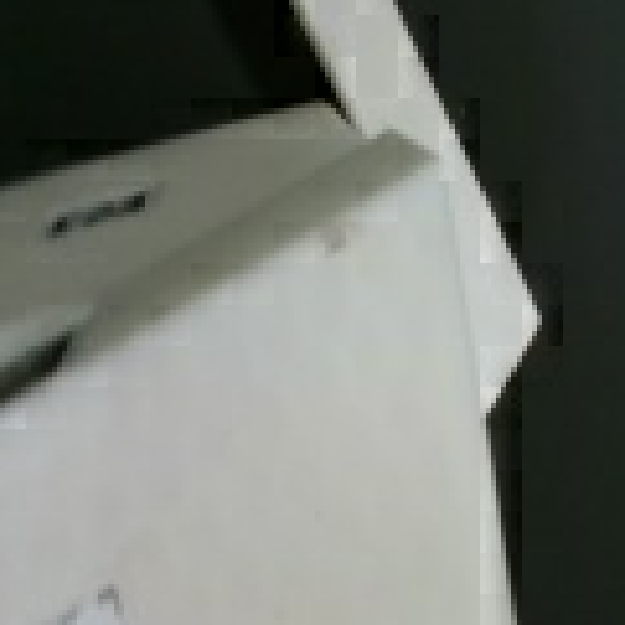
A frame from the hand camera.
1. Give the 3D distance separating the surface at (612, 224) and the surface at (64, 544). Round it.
9 inches
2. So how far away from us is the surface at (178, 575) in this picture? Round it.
4 inches
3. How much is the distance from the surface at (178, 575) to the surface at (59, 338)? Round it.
1 inch
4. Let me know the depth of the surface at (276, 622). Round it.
4 inches
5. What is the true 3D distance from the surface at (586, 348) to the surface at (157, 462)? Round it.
8 inches
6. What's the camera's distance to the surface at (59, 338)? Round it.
5 inches
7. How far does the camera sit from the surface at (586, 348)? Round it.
11 inches
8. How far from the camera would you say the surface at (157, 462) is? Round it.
4 inches
